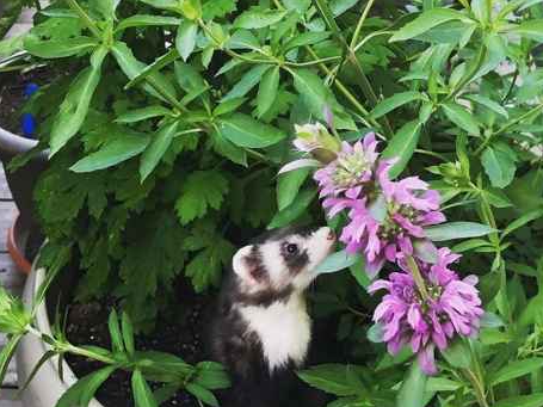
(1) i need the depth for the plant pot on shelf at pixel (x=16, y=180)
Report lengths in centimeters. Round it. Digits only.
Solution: 156
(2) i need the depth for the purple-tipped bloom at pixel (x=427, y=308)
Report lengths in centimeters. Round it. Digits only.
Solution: 86
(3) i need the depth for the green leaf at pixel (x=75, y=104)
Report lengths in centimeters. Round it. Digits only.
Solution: 104
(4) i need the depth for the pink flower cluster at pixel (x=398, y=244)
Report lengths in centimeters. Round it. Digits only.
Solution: 85
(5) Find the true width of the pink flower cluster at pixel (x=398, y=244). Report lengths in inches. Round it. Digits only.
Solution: 2
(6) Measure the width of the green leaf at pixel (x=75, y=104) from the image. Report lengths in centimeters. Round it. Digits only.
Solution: 2
